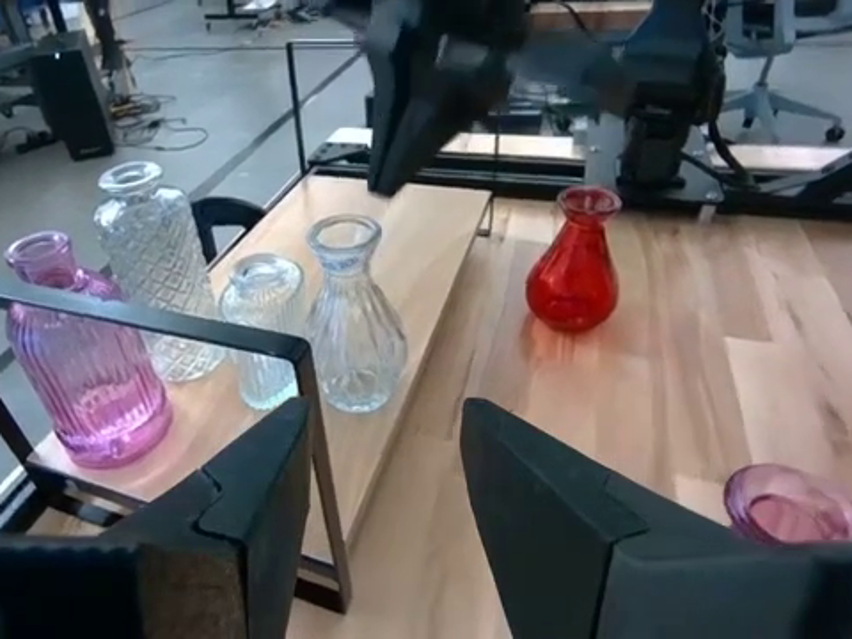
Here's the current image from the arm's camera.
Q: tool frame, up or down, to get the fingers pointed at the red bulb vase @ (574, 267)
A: Move down.
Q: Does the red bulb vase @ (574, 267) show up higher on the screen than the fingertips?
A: Yes.
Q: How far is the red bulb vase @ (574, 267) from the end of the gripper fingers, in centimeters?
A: Estimated at 36.2 centimeters.
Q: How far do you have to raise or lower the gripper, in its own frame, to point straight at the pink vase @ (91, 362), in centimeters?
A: The gripper should go 6.3 centimeters down.
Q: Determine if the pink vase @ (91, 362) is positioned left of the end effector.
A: Yes.
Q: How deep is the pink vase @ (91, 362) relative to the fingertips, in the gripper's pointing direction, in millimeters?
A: 172 millimeters in the pointing direction.
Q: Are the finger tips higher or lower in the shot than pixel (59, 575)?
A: The finger tips are higher in the shot.
